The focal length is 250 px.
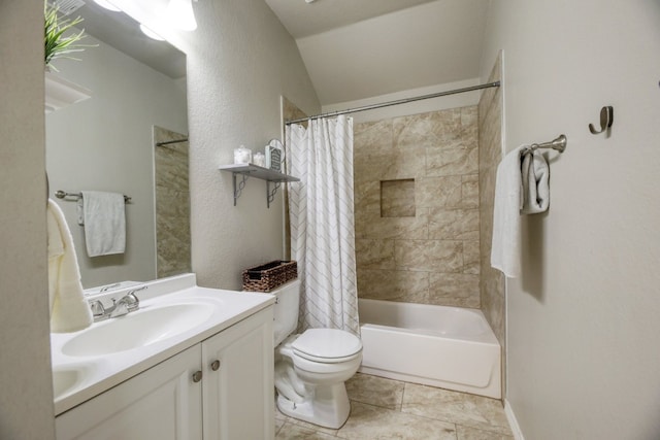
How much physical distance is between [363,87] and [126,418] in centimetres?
287

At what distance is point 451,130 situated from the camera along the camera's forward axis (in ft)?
8.02

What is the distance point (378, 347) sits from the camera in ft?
6.31

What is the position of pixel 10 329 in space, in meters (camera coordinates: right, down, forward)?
(-0.42, 0.15, 0.34)

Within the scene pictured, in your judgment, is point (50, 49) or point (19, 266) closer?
point (19, 266)

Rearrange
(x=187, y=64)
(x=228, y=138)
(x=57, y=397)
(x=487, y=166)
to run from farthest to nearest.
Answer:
1. (x=487, y=166)
2. (x=228, y=138)
3. (x=187, y=64)
4. (x=57, y=397)

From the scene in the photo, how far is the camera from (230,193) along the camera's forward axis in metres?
1.56

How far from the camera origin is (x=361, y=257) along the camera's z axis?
2797 mm

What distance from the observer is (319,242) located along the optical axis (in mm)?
2012

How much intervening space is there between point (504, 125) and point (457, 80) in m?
1.22

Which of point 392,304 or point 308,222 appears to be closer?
point 308,222

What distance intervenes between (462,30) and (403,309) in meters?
2.52

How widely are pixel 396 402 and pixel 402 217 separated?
1.60 meters

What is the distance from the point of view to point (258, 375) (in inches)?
41.2

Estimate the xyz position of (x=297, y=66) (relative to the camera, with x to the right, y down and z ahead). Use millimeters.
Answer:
(-306, -1446, 2395)

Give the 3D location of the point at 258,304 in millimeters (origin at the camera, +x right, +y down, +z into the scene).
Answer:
(-294, 347, 1044)

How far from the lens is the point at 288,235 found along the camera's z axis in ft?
7.18

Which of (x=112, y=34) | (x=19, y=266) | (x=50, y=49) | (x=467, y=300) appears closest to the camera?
(x=19, y=266)

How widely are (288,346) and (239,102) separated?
1583 mm

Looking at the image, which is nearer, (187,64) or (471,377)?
(187,64)

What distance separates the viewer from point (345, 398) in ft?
5.09

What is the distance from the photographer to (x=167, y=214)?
3.96 feet

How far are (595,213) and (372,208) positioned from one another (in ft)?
6.81
